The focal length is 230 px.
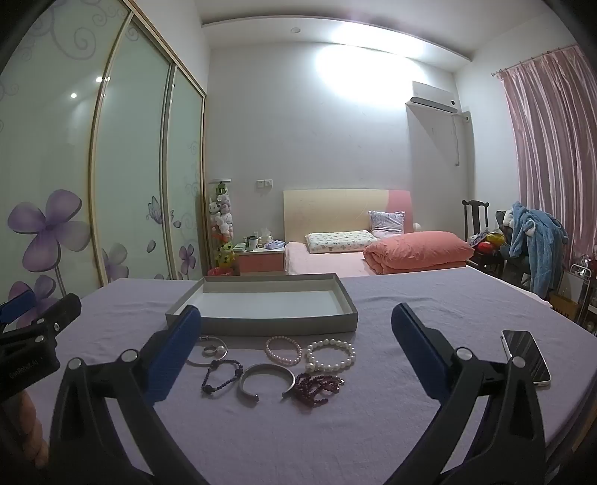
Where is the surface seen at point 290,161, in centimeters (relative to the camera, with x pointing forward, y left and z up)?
(230.1, 8.1, 85.5)

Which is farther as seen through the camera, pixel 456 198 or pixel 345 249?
pixel 456 198

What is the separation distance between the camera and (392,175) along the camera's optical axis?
2.367 meters

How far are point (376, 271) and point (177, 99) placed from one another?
2.101 meters

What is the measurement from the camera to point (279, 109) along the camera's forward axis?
2.193m

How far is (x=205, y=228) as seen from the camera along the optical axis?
7.502 feet

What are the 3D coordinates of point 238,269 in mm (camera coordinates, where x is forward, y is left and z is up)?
(2164, 568, -249)

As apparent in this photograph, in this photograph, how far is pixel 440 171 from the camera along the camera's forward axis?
2.376 metres

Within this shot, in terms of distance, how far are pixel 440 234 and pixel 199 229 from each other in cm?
214.7

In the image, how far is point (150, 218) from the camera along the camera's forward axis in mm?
1318

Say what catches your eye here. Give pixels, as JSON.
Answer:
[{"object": "box", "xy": [261, 313]}]

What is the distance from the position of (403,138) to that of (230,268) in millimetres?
2421

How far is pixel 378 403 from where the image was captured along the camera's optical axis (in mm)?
191

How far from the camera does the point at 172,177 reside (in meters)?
1.578

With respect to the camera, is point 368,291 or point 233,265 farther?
point 233,265

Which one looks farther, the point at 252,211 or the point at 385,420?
the point at 252,211

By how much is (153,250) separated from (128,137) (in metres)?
0.772

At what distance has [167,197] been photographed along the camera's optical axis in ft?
4.855
